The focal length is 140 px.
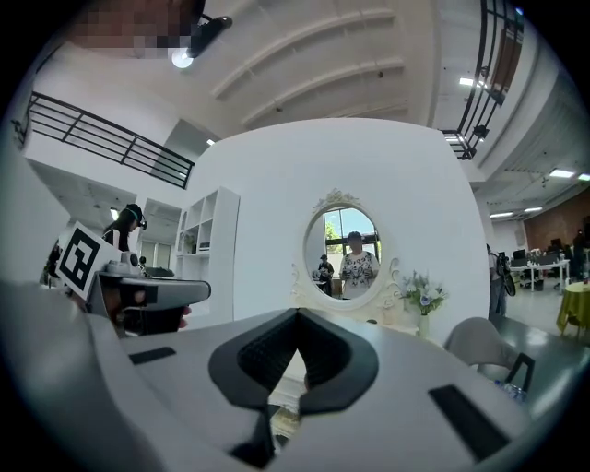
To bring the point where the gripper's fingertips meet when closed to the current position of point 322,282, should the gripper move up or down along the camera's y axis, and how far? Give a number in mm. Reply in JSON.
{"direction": "down", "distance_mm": 199}

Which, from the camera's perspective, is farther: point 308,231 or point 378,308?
point 308,231

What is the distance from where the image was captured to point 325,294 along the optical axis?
74.8cm

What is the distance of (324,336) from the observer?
0.075 meters

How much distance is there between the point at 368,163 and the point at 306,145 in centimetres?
46.8

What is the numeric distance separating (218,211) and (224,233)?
18.2 centimetres

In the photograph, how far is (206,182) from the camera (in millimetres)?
1423

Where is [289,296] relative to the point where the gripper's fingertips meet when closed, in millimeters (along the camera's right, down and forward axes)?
(-42, 304, 715)

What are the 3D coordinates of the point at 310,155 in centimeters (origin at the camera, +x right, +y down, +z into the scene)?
(9.4, -58.7, 89.1)

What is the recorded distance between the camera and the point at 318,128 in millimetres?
890

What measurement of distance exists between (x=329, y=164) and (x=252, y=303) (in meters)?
1.094

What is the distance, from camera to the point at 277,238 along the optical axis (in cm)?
91.4

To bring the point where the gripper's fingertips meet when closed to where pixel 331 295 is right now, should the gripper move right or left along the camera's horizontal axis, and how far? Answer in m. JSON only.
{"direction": "right", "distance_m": 0.200}

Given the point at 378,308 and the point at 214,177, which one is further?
the point at 214,177

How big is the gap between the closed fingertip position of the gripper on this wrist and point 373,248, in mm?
709

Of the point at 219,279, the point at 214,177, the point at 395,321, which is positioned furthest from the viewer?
the point at 214,177

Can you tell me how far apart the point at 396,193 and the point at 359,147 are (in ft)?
1.268

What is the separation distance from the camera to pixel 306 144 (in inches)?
35.98

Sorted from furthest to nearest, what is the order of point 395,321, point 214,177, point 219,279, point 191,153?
point 191,153, point 214,177, point 219,279, point 395,321

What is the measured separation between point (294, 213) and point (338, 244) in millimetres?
342

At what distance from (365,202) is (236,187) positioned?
3.521 ft

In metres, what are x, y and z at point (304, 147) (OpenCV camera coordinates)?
(0.057, -0.678, 0.918)

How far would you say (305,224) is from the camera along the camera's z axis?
84.2cm

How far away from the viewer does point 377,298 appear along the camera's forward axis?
0.624m

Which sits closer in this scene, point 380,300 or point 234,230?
point 380,300

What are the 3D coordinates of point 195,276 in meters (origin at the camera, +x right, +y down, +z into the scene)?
(-1.127, 0.418, 1.327)

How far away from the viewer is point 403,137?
25.91 inches
